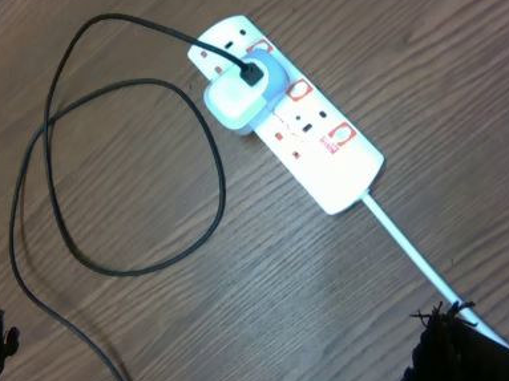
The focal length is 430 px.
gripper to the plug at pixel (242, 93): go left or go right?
Right.

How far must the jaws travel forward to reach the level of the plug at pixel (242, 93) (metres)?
Approximately 0.276 metres.

